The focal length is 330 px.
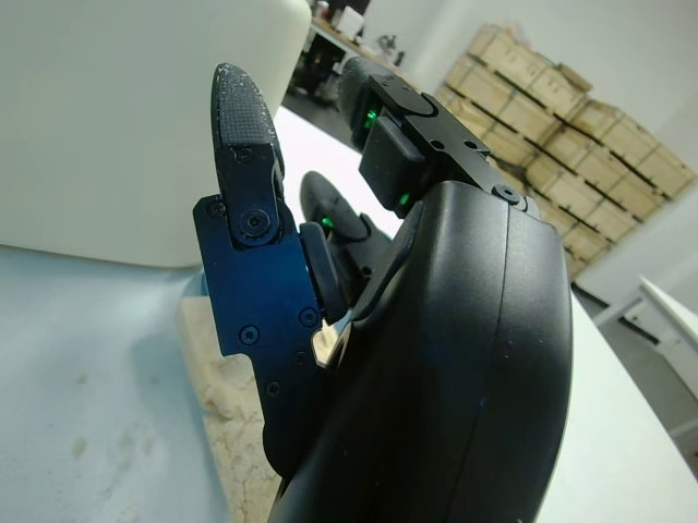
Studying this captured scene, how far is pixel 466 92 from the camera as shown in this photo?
303.8 centimetres

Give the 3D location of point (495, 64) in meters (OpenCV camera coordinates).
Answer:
(1.415, -1.692, 2.885)

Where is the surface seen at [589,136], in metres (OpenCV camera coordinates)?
(2.184, -1.026, 2.795)

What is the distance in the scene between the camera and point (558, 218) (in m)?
3.14

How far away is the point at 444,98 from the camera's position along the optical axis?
3152 mm

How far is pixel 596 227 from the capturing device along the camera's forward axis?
10.147 feet

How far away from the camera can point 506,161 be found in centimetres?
330.6

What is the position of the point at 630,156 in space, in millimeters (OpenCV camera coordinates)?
(2491, -840, 2721)

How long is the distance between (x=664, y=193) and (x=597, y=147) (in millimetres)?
781

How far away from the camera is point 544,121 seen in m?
3.07

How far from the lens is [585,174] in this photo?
9.425 ft

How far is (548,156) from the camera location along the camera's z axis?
10.257 ft

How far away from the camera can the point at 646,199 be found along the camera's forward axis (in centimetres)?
287.5

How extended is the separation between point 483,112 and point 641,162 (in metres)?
1.37

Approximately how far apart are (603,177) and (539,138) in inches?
25.92
